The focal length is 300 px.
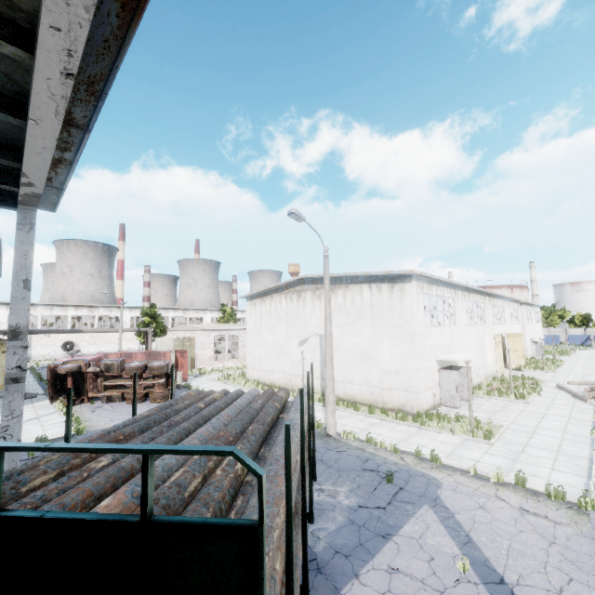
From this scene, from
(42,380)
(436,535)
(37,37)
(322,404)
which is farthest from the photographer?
(42,380)

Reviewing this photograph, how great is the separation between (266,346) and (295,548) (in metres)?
23.1

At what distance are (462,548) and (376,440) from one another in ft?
20.1

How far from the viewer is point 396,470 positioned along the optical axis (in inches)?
407

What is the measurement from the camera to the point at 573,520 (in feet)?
25.1

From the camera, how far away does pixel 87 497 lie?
249cm

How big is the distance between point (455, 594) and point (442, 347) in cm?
1560

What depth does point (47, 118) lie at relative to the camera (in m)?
3.57

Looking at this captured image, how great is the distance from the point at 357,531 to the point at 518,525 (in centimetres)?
406

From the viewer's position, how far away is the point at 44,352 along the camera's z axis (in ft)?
167

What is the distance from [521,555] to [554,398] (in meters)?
18.3

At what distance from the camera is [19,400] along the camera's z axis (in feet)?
18.9

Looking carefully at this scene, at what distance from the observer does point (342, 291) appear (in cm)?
2061

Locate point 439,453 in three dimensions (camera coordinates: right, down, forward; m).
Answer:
(5.61, 6.16, 11.77)

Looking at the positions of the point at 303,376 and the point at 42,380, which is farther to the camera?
the point at 42,380

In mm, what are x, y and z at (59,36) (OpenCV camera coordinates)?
(-2073, -2267, 2586)

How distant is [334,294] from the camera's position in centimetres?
2112

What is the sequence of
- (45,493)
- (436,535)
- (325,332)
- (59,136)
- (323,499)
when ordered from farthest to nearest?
(325,332)
(323,499)
(436,535)
(59,136)
(45,493)

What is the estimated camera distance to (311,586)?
5.84m

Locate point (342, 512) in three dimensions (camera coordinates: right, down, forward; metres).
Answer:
(1.23, 5.87, 8.12)

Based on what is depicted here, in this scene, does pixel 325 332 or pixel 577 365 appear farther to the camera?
pixel 577 365

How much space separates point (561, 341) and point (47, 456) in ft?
303

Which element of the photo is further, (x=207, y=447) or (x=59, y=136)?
(x=59, y=136)
